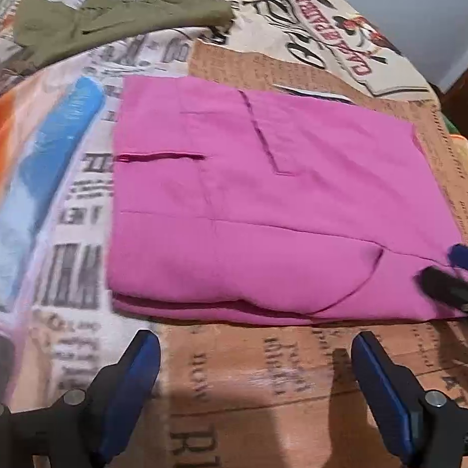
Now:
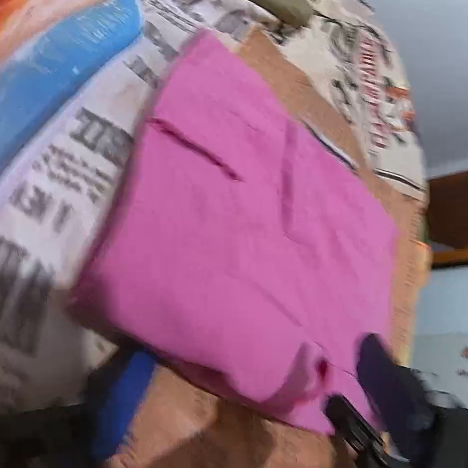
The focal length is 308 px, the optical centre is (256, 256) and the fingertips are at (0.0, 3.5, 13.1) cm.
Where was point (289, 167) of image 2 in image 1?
[257, 124]
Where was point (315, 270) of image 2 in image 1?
[326, 189]
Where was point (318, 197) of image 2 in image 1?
[309, 130]
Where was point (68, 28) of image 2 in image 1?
[53, 119]
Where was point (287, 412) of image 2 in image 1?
[346, 307]
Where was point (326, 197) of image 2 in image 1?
[318, 127]
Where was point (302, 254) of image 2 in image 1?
[307, 182]
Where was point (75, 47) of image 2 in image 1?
[63, 127]
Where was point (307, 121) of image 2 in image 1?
[285, 87]
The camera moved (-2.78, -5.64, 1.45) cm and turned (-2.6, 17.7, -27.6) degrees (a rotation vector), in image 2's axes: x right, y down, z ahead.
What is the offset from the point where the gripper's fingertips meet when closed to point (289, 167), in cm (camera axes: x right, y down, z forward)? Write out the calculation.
In image 1: (257, 124)
Lens distortion: too large to triangulate
Estimated depth ≈ 20.9 cm
Right of the camera ≈ 2.3 cm
Down from the camera ≈ -6.3 cm
Offset = (right, down, depth) - fingertips = (2.3, -6.3, 20.9) - (0.0, 3.5, 13.1) = (2.3, -9.8, 7.8) cm
Between the fingers? no
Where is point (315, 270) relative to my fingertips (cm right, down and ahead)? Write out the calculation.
In image 1: (326, 189)
Lens distortion: small
Corrected for the turn = (326, 189) rotated by (2.6, -17.7, 27.6) degrees = (259, 194)
Parallax in y = 194 - 270 = -76 px
Pixels from centre = 194 - 256 = -62 px
Depth = (focal length * move down - pixels from centre * move ahead) / parallax = (308 * (-5.64) - (-62) * 1.45) / (-76) = (-1737.12 - (-89.9)) / (-76) = -1647.22 / (-76) = 21.7 cm
Right of the camera = (x - centre x) * depth / focal length = (315 - 256) * 21.7 / 308 = 4.2 cm
Down from the camera = (y - centre y) * depth / focal length = (270 - 256) * 21.7 / 308 = 1.0 cm
Offset = (right, down, depth) - fingertips = (4.2, 1.0, 21.7) - (0.0, 3.5, 13.1) = (4.2, -2.5, 8.6) cm
Between the fingers? no
